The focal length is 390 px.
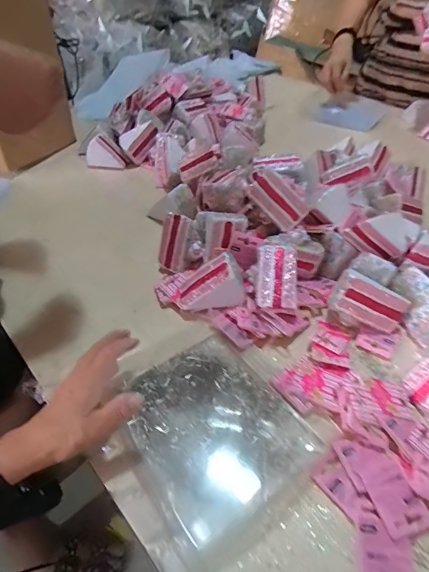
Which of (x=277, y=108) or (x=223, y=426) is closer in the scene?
(x=223, y=426)

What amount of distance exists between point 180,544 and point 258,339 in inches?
9.59

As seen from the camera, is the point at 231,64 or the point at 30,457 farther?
the point at 231,64

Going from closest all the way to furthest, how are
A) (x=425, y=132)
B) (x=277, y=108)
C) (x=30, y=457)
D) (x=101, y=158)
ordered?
(x=30, y=457) < (x=101, y=158) < (x=425, y=132) < (x=277, y=108)

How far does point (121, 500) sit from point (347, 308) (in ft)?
1.121

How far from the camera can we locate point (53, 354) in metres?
0.543

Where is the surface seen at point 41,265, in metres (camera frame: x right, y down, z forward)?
(-0.303, -0.036, 0.689)

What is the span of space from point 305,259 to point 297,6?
2.387 meters

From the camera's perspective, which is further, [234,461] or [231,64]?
[231,64]

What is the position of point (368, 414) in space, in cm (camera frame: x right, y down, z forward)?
(16.3, 13.7, 41.8)

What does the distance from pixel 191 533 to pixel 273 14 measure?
2745mm

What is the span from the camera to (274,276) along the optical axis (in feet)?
1.747

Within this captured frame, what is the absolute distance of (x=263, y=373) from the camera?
48.2 centimetres

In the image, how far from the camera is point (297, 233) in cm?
56.6

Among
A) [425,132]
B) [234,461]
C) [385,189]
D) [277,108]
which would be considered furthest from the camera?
[277,108]

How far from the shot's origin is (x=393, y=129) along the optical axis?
1.054m

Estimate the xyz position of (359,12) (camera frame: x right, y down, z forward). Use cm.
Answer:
(46.4, -87.1, 125.5)

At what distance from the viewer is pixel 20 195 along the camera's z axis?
81.1 centimetres

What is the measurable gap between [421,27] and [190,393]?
3.575 ft

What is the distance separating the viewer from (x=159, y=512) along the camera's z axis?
37.9cm

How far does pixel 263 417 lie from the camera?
1.453ft

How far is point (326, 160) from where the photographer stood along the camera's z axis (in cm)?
74.0

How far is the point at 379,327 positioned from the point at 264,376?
16.8 centimetres
